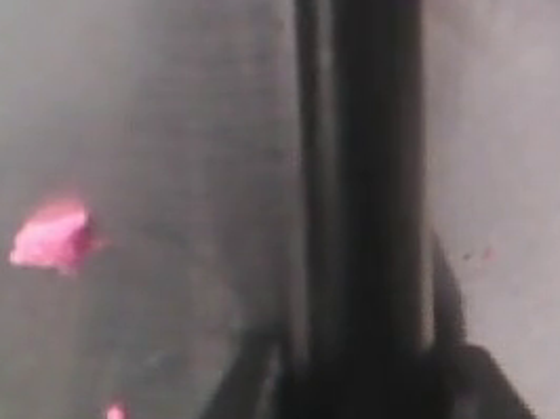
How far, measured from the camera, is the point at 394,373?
110 millimetres

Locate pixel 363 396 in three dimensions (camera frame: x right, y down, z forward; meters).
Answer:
(0.009, 0.020, 0.110)

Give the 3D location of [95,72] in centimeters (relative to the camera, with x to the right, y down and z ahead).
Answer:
(-2.0, -1.5, 11.2)

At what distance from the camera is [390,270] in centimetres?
10.9

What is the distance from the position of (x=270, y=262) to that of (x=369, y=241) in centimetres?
1.5

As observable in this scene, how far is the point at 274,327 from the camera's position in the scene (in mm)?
122

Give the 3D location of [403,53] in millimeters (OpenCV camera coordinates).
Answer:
(13, -16, 107)

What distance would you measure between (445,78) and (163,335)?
44mm

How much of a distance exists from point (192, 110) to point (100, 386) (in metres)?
0.04

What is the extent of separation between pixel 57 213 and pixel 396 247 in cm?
3.8

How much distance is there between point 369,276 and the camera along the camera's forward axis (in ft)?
0.36

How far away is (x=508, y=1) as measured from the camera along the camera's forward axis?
0.11m

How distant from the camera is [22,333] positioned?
12.2 centimetres

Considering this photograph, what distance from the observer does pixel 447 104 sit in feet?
0.37

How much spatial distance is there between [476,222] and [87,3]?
0.162ft

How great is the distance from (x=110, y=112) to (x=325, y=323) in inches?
1.28

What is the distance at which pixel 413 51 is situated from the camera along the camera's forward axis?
108 mm

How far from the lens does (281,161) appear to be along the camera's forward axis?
115 millimetres
